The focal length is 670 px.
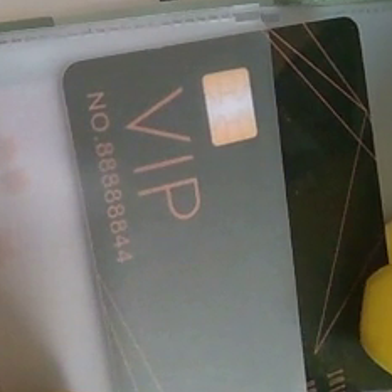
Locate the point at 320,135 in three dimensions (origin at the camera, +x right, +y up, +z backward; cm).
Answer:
(2.0, 1.0, -11.7)

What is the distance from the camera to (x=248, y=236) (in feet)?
0.356

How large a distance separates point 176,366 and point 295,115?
45mm

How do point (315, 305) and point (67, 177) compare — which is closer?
point (67, 177)

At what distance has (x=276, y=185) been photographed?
0.366ft

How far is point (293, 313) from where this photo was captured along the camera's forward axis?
115 millimetres

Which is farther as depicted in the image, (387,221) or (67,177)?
(387,221)

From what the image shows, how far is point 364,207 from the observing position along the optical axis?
0.124 meters

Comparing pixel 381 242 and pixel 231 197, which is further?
pixel 381 242

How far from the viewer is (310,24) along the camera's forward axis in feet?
0.383

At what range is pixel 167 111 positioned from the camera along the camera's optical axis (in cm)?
9.9

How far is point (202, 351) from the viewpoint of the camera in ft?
0.343

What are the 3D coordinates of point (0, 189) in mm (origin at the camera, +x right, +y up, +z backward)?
(-26, 1, -85)

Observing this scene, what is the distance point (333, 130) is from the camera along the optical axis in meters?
0.119

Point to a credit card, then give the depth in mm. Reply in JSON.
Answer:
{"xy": [324, 217], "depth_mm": 118}

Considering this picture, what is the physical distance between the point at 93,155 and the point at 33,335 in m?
0.026

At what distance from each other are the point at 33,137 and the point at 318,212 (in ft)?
0.173

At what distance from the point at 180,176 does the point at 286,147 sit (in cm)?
2.1
